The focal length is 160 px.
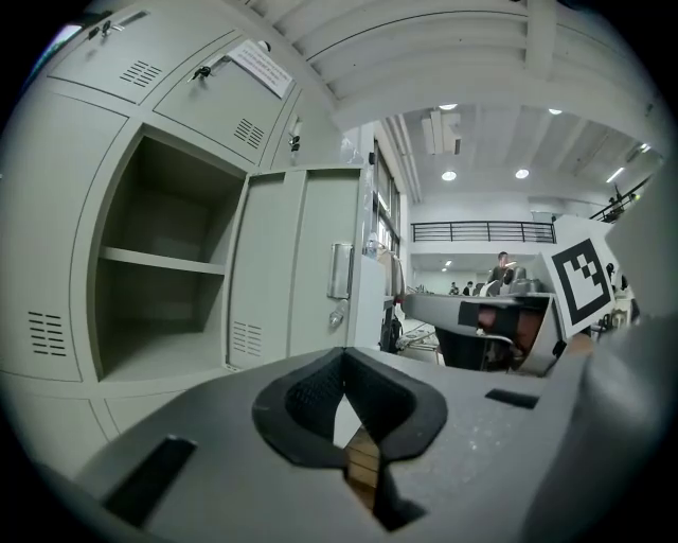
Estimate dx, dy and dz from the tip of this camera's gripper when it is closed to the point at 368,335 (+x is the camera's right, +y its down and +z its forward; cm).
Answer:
(13.1, 27.7, 66.0)

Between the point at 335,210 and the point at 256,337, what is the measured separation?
273 millimetres

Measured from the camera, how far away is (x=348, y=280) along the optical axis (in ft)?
0.82

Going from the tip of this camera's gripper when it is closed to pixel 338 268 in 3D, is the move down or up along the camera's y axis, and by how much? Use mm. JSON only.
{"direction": "up", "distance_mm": 56}

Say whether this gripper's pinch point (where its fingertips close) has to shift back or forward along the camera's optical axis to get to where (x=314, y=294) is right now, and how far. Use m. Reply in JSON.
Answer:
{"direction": "forward", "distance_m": 0.151}

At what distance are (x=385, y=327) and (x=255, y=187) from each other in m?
1.76

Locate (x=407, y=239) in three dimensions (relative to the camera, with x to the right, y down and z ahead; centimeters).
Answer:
(239.4, -111.9, 544.5)

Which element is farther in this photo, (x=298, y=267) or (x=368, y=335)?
(x=368, y=335)

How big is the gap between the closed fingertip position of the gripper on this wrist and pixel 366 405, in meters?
0.04

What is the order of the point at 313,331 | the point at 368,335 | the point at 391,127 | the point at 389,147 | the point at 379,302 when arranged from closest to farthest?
the point at 313,331 → the point at 368,335 → the point at 379,302 → the point at 391,127 → the point at 389,147

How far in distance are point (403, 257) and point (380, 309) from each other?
483.6cm

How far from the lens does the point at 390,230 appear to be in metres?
4.38

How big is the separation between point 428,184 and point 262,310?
7.42 m

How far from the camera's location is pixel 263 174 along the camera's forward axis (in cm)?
29.4

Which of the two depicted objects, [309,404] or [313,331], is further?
[313,331]

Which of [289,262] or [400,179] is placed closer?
[289,262]

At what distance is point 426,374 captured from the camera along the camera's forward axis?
0.07 metres

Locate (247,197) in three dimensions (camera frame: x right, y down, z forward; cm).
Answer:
(-20.5, -16.0, 30.7)

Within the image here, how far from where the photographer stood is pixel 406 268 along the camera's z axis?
5326 millimetres

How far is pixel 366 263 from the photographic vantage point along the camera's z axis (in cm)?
70.0

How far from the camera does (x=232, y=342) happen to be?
27.4 centimetres

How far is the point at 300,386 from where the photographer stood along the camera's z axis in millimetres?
64

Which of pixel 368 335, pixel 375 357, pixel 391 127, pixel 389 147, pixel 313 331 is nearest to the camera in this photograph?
pixel 375 357

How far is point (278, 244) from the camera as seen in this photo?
0.27 meters

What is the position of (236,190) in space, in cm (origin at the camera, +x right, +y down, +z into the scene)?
(-27.5, -21.2, 35.5)

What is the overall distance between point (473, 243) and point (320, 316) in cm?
696.0

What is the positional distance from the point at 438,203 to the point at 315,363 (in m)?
7.58
